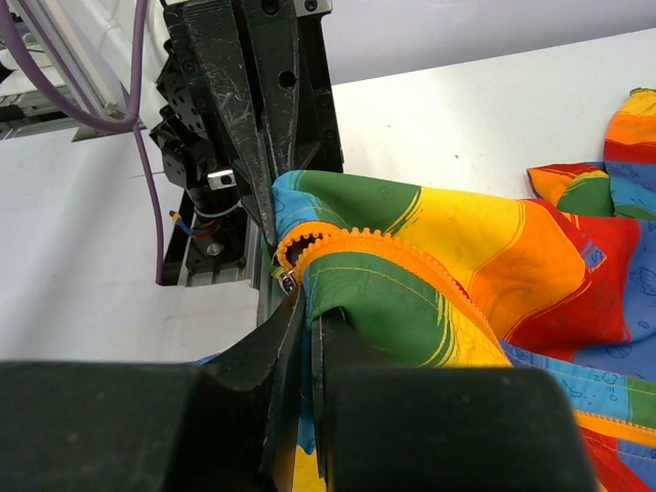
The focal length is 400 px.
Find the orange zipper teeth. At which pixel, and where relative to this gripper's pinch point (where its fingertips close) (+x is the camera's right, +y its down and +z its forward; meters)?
[381, 247], offset (0.023, -0.018, -0.024)

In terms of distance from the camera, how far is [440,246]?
19.5 centimetres

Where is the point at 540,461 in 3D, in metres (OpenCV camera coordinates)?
(0.016, 0.016, 0.030)

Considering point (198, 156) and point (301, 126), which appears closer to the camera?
point (301, 126)

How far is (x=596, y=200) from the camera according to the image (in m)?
0.390

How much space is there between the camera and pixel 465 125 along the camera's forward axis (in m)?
0.562

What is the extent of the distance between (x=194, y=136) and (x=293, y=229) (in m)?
0.285

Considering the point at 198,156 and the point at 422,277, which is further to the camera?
the point at 198,156

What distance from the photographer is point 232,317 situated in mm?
409

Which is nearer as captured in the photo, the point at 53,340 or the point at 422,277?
the point at 422,277

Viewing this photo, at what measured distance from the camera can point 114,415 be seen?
3.1cm

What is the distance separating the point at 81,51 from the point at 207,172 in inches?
16.31

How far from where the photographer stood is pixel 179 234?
0.506 metres

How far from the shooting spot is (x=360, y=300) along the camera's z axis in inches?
4.40

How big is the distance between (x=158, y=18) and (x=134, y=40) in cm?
2.9

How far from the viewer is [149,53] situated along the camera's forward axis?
319 mm

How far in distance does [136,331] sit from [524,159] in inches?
19.35

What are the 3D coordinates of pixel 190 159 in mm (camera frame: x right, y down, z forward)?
(-140, -94, 405)
